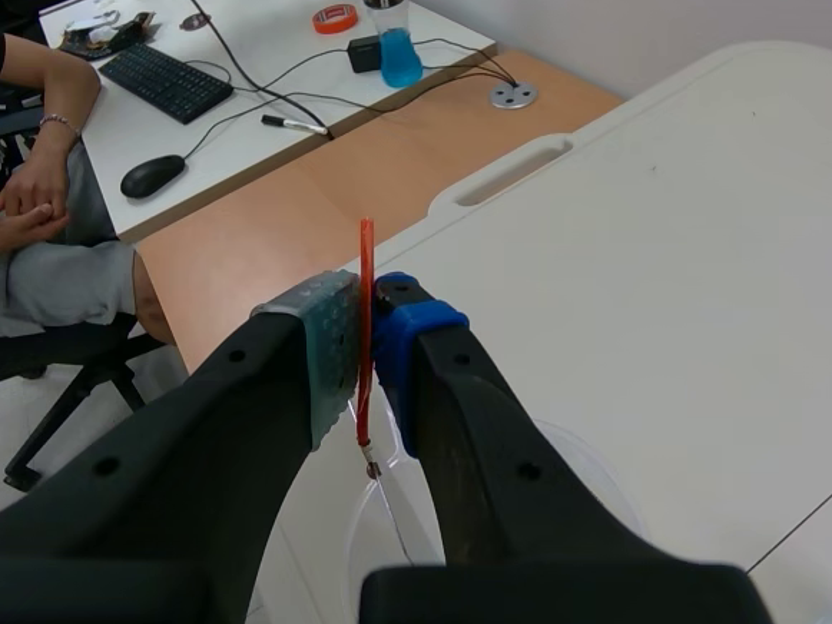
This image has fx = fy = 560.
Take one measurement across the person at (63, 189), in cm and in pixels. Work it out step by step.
True size ≈ 53.7 cm
Edges: (63, 53), (63, 325)
Apparent size = 325 − 53 = 272 px
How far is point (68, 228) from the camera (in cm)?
107.8
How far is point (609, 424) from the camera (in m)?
0.282
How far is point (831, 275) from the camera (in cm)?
31.5
